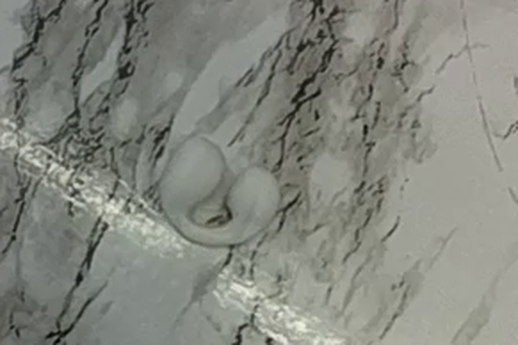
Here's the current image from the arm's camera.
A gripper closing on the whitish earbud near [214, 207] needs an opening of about 2.6 cm.
